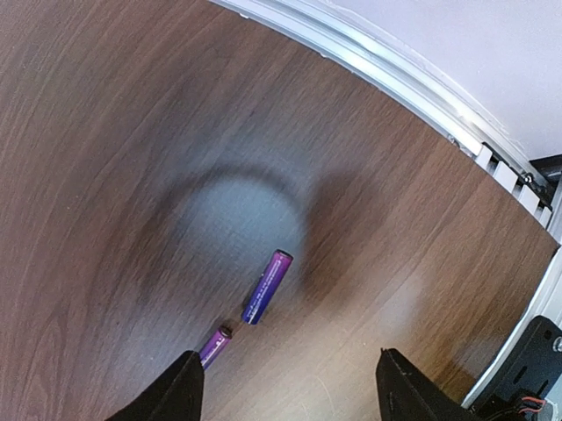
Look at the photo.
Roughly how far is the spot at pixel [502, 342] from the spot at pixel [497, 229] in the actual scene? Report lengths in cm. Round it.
8
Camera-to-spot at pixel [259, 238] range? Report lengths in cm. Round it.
16
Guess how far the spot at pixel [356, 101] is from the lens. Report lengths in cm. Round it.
16
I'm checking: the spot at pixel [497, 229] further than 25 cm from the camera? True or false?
False
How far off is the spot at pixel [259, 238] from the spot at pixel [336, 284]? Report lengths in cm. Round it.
5
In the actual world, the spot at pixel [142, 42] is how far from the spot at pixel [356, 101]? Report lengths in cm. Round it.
15
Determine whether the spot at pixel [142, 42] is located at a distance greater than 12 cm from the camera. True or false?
True
